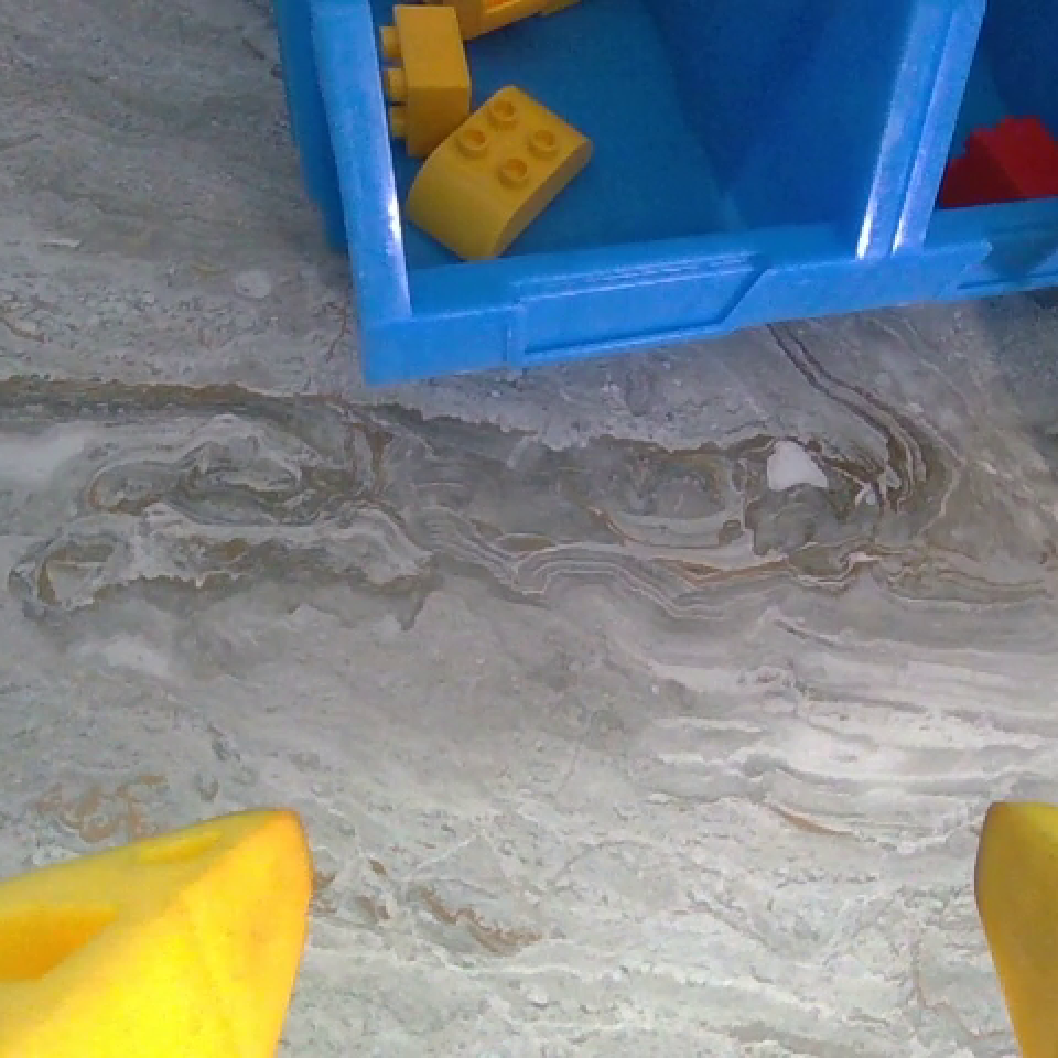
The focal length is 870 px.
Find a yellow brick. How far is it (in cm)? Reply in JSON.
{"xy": [508, 164], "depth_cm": 27.0}
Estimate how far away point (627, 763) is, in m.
0.245
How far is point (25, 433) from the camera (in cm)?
23.2
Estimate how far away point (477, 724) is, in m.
0.238
